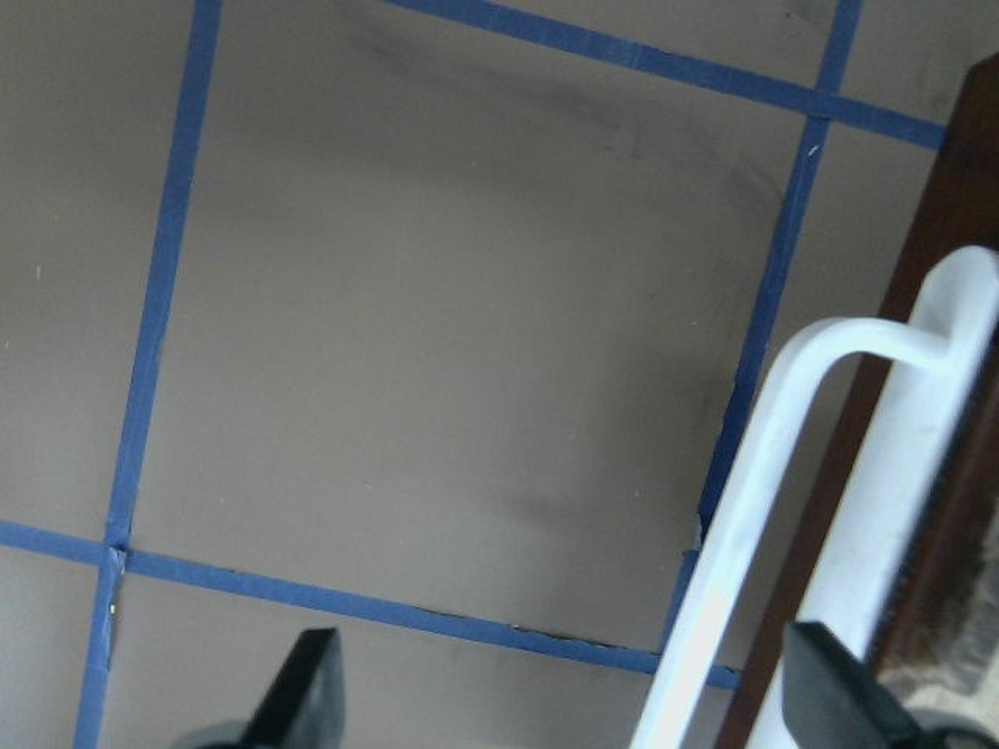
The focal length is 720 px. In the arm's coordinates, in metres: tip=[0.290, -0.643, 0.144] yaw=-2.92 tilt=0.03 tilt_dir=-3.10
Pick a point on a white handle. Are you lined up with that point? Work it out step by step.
White handle: at (942, 344)
Spot straight below the gripper: (521, 481)
Gap right in the image ≈ 0.083 m
Gap up in the image ≈ 0.064 m
Image right, in the arm's axes = (cos(yaw), sin(yaw)) = (cos(-2.92), sin(-2.92)) = (-0.976, -0.220)
Image up, in the arm's axes = (-sin(yaw), cos(yaw)) = (0.220, -0.976)
Move = gap right × image right + gap up × image up = 0.083 × (-0.976, -0.220) + 0.064 × (0.220, -0.976) = (-0.067, -0.081) m
Goal = tip + move = (0.290, -0.643) + (-0.067, -0.081) = (0.223, -0.724) m
Length of the move = √((-0.067)² + (-0.081)²) = 0.105 m
Lined up (within 0.02 m)? 0.105 ≥ 0.02, so no
